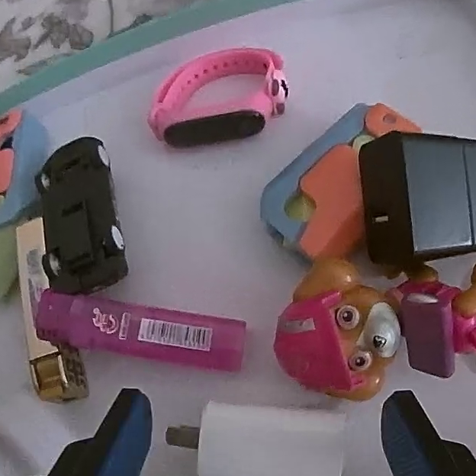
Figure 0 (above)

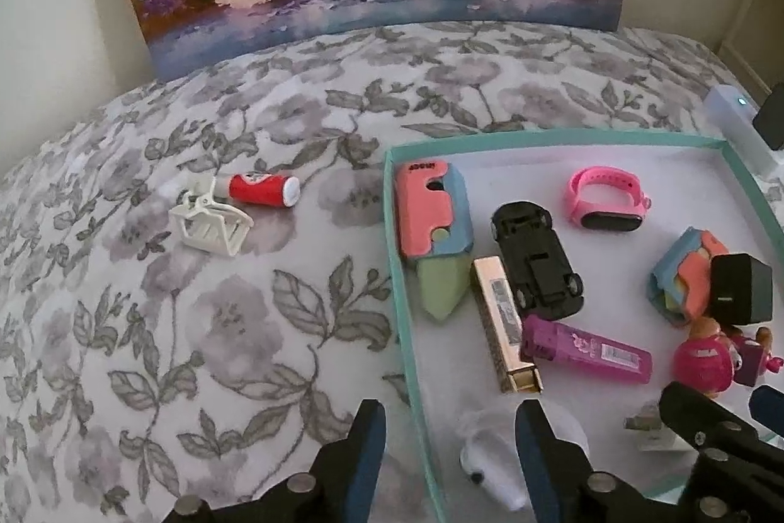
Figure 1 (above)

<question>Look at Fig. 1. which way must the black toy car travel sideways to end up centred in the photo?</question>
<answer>Left.</answer>
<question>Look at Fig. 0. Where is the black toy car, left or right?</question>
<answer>Left.</answer>
